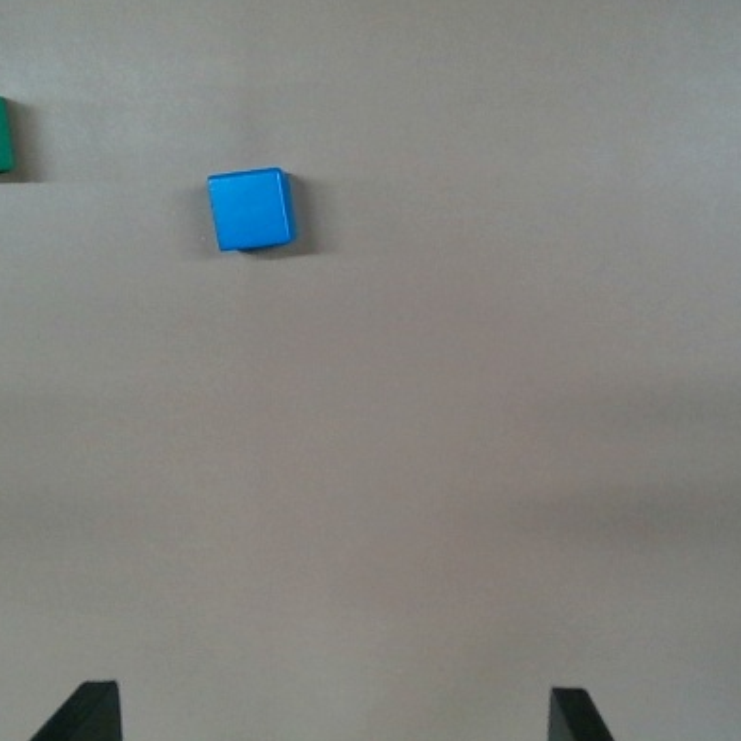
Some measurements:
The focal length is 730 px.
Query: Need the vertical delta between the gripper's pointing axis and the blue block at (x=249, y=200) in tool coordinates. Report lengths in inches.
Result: up by 7.1
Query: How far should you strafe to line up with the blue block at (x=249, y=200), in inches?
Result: left by 3.2
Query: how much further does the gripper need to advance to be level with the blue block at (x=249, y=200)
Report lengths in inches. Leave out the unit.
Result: 13.8
